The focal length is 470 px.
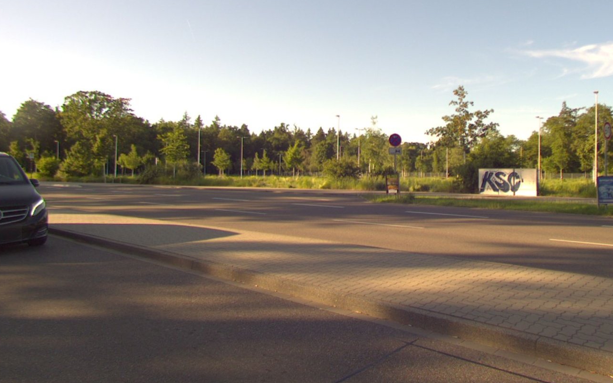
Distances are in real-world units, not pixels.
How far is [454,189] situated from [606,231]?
17.1 metres

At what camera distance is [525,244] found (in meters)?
8.52

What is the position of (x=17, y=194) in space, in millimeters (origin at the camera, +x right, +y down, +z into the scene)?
(-5531, 29, 9747)

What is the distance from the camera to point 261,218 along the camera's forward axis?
48.2 ft

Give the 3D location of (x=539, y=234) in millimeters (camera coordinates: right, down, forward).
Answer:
(5122, 923, 10059)

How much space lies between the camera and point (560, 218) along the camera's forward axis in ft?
45.3

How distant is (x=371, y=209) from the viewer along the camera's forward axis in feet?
57.3

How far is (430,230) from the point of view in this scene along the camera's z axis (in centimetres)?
1089

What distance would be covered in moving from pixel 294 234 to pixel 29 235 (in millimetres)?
5127

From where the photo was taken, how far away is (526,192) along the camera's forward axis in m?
23.8

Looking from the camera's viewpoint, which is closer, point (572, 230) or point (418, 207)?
point (572, 230)

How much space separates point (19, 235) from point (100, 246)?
151 cm

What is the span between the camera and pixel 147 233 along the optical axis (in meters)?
10.3

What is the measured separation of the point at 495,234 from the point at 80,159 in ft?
203

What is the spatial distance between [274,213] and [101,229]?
6.17 metres

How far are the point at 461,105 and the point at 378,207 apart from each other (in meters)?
12.8

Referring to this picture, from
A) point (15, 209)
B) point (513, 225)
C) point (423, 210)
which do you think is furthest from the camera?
point (423, 210)

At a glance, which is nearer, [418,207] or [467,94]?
[418,207]

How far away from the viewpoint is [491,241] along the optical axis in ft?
29.5

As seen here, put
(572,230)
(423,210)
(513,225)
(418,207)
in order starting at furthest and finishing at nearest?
1. (418,207)
2. (423,210)
3. (513,225)
4. (572,230)

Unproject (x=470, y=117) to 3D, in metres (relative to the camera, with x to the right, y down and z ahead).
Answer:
(9.96, -4.36, 27.70)

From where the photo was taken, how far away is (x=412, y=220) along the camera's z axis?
13255mm

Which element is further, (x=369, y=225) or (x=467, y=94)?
(x=467, y=94)
